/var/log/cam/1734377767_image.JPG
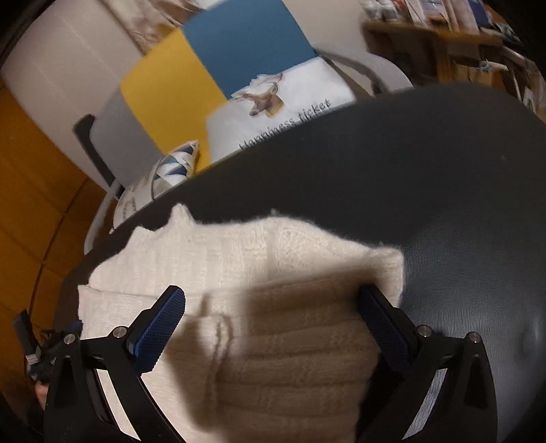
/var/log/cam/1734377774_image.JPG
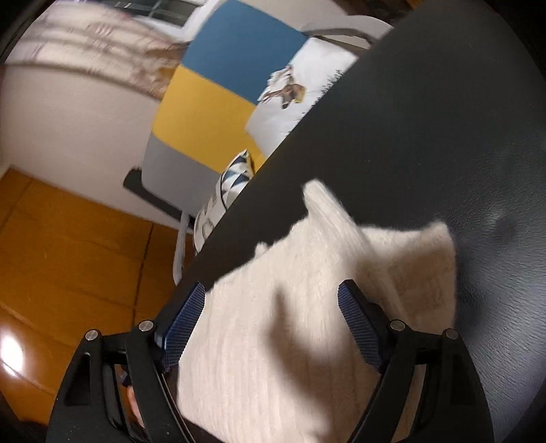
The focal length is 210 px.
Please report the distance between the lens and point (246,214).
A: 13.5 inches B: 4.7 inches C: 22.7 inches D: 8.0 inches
A
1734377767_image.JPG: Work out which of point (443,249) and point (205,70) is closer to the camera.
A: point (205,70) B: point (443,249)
B
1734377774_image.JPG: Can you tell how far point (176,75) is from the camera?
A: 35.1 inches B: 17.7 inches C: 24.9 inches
C
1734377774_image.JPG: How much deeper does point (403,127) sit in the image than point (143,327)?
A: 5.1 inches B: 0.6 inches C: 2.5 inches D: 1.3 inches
C
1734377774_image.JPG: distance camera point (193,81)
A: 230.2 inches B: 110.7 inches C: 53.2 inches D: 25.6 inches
D
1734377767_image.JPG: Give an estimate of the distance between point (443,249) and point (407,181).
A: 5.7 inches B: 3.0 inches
B
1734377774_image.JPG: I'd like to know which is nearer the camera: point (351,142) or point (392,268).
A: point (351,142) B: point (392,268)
B
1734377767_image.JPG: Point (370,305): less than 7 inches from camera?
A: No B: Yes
B
